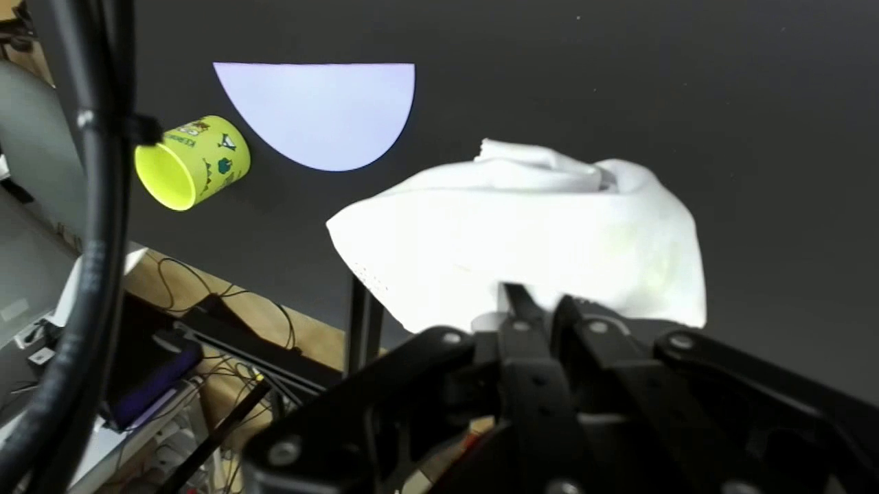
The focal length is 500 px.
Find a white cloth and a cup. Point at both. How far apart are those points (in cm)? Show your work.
White cloth: at (553, 224), depth: about 15.7 cm
Cup: at (187, 167), depth: about 56.1 cm
Offset in the image plane: about 32.9 cm
Depth offset = 56.1 - 15.7 = 40.4 cm
Total distance = sqrt(offset in the image plane^2 + depth offset^2) = sqrt(32.9^2 + 40.4^2) = 52.1 cm
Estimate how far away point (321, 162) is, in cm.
60.0
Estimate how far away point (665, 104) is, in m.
0.422
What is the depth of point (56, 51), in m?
0.684
